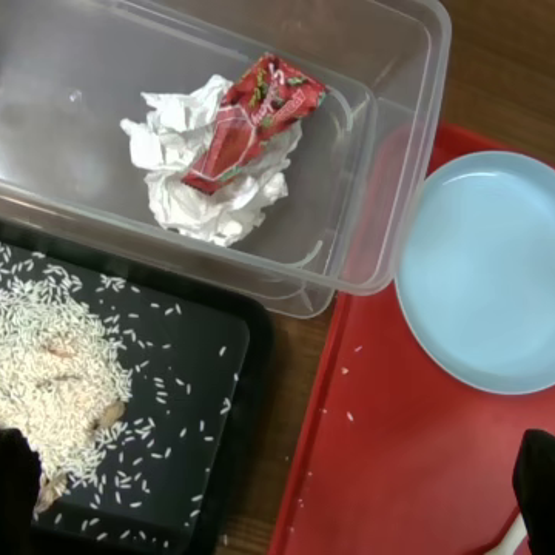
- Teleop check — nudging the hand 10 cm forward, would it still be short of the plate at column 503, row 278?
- yes
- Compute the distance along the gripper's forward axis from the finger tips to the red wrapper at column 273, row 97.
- 30.1 cm
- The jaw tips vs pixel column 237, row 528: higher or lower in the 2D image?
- higher
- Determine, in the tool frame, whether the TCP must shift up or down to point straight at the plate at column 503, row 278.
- down
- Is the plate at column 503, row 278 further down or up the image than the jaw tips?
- up
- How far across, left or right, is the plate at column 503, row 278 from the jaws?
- 18.0 cm to the right
